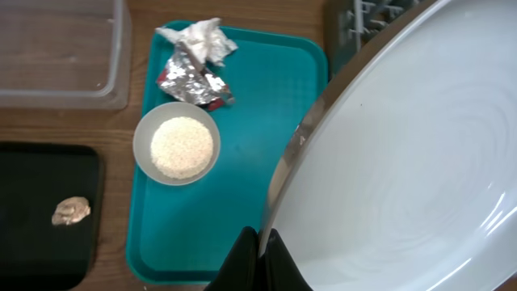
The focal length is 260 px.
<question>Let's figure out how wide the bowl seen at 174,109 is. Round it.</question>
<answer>Best guess: 0.12 meters.</answer>
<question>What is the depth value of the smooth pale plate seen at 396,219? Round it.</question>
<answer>The depth is 0.14 meters.</answer>
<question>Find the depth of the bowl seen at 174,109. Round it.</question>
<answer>The camera is 0.39 meters from the bowl seen at 174,109.</answer>
